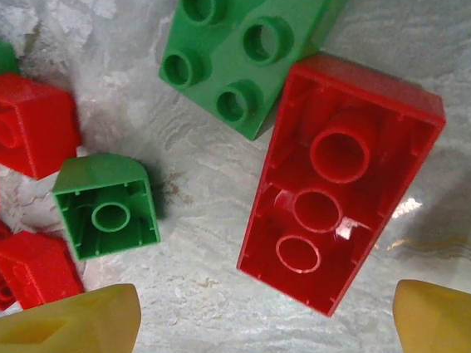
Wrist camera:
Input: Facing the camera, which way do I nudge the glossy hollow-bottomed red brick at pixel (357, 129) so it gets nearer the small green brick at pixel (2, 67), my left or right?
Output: Right.
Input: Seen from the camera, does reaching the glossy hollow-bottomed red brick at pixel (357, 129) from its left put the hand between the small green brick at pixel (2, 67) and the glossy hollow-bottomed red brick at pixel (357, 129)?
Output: Yes.
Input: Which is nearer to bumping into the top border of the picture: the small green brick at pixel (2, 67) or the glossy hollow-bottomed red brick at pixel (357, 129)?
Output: The small green brick.
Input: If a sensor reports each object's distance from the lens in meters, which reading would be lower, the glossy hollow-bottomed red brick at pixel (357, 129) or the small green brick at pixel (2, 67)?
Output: The glossy hollow-bottomed red brick.
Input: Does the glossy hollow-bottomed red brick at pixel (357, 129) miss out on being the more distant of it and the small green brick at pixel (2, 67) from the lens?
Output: Yes.
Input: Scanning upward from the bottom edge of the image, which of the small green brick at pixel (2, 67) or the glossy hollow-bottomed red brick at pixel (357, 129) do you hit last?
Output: The small green brick.
